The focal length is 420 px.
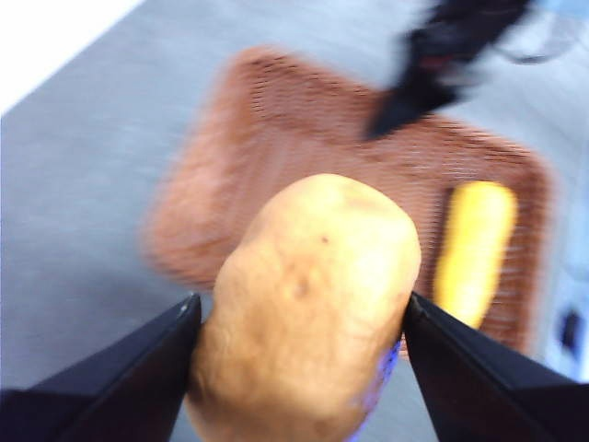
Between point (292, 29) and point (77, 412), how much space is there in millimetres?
711

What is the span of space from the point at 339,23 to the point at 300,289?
2.256 ft

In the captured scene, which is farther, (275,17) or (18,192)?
(275,17)

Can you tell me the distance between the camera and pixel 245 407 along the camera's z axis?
101mm

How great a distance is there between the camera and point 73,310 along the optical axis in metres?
0.454

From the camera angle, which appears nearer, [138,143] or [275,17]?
[138,143]

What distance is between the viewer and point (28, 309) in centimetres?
45.6

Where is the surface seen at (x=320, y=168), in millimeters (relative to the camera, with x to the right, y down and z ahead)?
(21, -61, 469)

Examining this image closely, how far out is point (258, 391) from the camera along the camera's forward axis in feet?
0.328

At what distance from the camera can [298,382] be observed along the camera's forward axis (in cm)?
9.7

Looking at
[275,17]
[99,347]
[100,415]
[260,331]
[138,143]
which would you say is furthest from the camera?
[275,17]

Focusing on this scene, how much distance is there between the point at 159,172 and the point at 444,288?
367 mm

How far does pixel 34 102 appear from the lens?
61.5 cm

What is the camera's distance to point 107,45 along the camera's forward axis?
2.226 ft

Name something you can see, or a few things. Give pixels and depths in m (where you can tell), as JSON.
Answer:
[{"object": "basket", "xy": [275, 128]}, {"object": "brown-orange potato", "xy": [309, 304], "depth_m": 0.102}, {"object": "yellow bumpy vegetable", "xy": [473, 249]}]

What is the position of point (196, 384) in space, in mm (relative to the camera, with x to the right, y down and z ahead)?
(-28, 43, 111)

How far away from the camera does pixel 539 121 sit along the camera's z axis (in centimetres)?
56.7

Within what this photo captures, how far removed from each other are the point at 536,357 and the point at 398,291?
373mm
